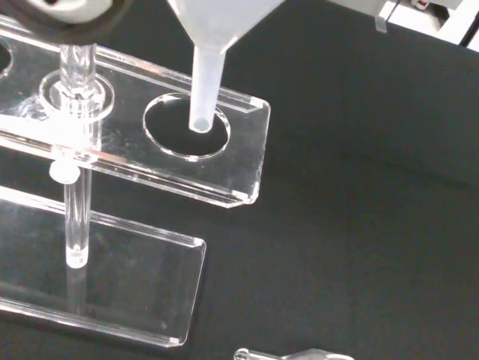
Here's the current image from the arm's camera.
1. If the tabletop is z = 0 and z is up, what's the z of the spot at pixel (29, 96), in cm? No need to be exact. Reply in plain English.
Its height is 18 cm.
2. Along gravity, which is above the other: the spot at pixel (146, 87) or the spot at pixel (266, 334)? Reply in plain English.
The spot at pixel (146, 87) is higher.
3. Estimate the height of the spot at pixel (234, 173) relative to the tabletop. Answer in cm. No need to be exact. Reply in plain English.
Its height is 19 cm.
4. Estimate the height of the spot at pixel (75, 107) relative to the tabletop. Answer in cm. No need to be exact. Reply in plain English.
It's 18 cm up.
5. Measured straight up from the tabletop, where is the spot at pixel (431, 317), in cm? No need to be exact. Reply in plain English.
Its height is 0 cm.
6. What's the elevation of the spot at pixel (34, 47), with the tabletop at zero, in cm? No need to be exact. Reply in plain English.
Its height is 18 cm.
